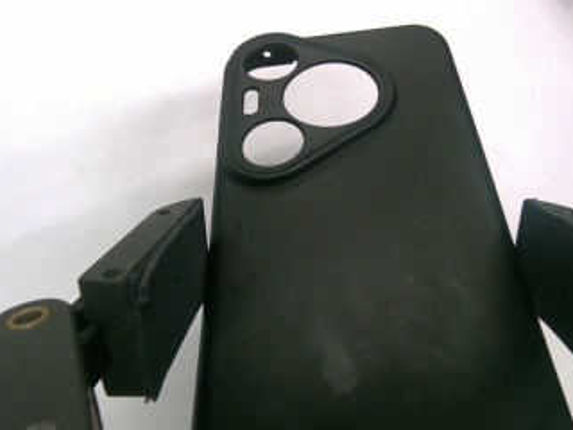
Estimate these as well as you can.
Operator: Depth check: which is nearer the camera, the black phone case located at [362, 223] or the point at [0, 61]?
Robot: the black phone case located at [362, 223]
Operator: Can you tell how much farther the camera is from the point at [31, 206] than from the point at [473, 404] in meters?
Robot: 0.099m
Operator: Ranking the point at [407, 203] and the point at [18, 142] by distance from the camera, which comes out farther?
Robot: the point at [18, 142]
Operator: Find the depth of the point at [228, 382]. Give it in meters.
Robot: 0.079m
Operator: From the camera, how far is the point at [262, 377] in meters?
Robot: 0.078m
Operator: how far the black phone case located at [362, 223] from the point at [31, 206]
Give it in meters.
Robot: 0.145m
